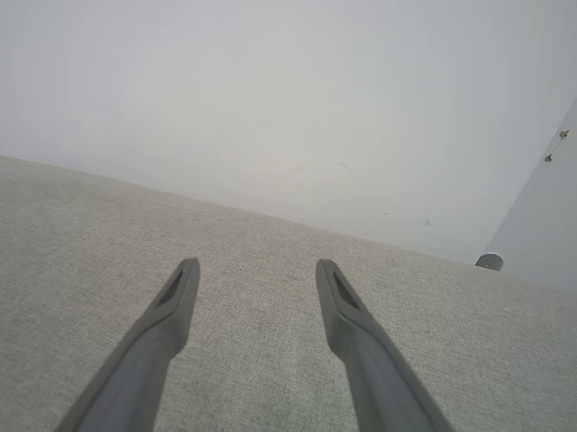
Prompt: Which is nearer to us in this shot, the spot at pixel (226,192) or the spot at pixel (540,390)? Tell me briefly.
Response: The spot at pixel (540,390) is nearer the lens.

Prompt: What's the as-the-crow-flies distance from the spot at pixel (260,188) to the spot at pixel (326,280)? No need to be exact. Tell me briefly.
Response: Roughly 0.43 metres in a straight line.

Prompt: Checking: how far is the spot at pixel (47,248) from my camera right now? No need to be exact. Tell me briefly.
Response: Around 0.22 metres.

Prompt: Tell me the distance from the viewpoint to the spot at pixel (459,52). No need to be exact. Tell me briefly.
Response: That's 0.38 metres.

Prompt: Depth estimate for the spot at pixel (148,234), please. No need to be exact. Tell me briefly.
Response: Looks like 0.26 metres.

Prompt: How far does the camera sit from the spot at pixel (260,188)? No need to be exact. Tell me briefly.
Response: About 0.52 metres.

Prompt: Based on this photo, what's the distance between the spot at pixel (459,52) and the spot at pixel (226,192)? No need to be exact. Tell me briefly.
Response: Close to 0.39 metres.

